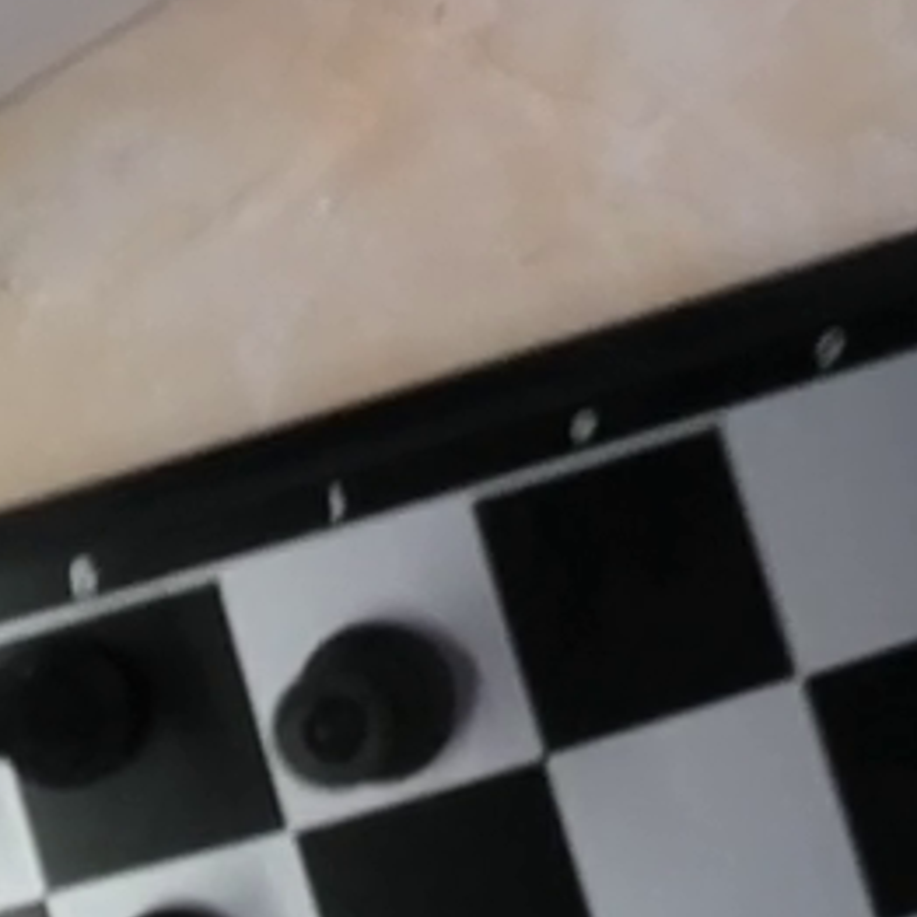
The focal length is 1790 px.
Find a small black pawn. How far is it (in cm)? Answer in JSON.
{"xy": [372, 708], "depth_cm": 20.3}
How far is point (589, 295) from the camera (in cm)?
23.3
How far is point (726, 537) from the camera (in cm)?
21.0
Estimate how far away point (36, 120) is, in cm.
24.1
